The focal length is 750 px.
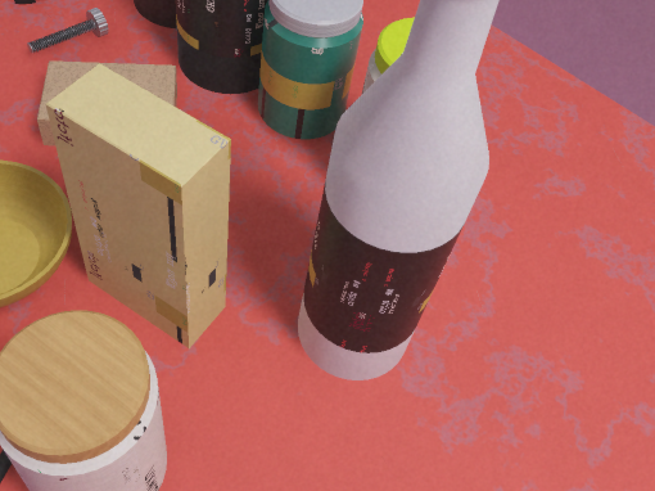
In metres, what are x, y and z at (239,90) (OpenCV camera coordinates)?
(-0.074, -0.130, 0.626)

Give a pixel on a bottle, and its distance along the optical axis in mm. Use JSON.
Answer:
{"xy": [406, 165], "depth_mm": 331}

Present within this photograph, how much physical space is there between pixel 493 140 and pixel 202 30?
0.257m

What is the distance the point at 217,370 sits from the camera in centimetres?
48.5

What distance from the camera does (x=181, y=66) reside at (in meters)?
0.631

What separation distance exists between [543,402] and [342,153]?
25.1cm

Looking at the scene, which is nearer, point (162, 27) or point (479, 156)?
point (479, 156)

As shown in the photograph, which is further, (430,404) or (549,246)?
(549,246)

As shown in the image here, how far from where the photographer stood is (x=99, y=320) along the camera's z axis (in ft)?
1.172

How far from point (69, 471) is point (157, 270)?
0.132 meters

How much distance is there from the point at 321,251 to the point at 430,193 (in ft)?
0.303

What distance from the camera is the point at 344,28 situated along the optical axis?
52.2 cm

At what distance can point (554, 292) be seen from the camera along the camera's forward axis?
55.4cm

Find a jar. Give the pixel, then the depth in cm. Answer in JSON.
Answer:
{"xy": [308, 50], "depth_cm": 52.6}

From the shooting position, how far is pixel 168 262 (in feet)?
1.369

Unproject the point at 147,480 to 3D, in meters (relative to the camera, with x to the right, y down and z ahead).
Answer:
(-0.095, 0.124, 0.396)

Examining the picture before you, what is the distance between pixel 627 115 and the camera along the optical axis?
674 mm

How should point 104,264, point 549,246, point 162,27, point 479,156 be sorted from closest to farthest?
1. point 479,156
2. point 104,264
3. point 549,246
4. point 162,27

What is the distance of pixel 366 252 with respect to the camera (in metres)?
0.377
